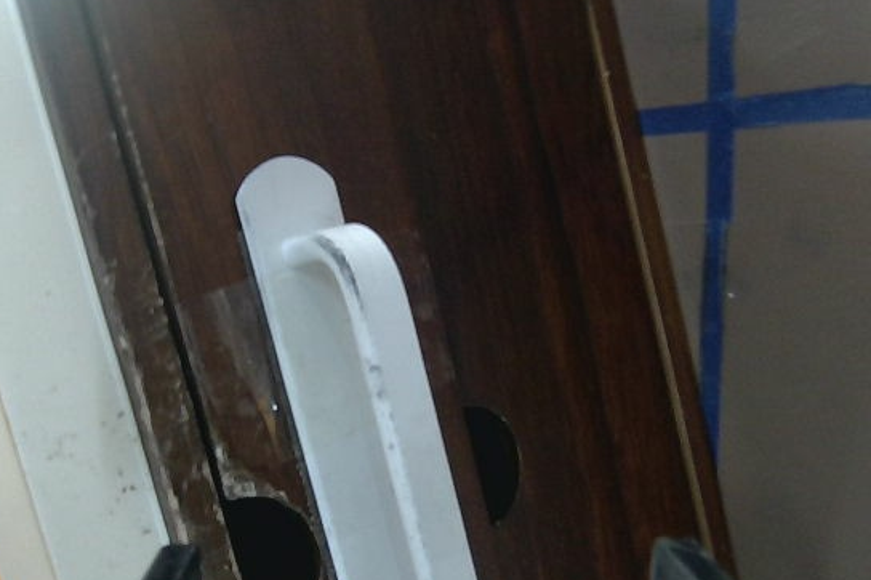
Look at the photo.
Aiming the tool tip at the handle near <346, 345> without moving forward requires 0.7 inches to the left and 1.4 inches up.
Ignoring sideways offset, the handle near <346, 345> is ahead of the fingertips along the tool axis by 1.6 inches.
